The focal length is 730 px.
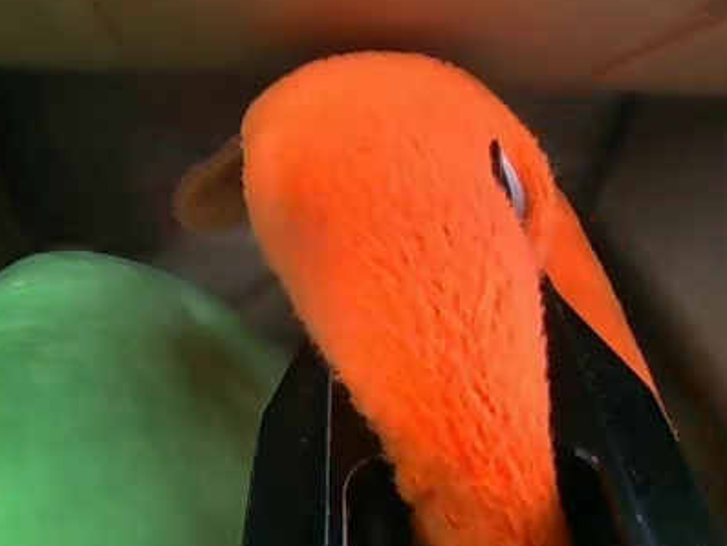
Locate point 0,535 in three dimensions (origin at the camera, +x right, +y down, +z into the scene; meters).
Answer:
(-0.052, 0.038, 0.105)

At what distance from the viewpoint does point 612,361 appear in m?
0.08

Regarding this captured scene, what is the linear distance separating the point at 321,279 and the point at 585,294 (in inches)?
2.01

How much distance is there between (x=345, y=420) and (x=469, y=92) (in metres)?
0.04

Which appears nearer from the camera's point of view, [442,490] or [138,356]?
[442,490]

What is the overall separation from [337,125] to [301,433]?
0.03 metres

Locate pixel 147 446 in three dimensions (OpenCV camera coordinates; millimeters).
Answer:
(-34, 27, 115)

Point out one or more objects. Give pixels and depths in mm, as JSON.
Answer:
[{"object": "green plush toy", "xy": [63, 424], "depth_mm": 120}, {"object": "orange plush toy", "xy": [411, 279], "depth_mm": 64}]

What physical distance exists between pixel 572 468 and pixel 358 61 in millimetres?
47

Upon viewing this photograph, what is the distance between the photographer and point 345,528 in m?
0.06

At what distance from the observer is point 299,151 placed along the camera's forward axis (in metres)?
0.07

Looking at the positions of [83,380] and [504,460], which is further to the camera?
[83,380]

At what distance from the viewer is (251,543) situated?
6.3cm

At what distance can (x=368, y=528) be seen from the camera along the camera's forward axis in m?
0.07

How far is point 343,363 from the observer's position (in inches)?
2.58

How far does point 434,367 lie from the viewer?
63 millimetres

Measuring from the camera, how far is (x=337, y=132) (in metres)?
0.07

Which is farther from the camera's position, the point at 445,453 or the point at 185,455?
the point at 185,455
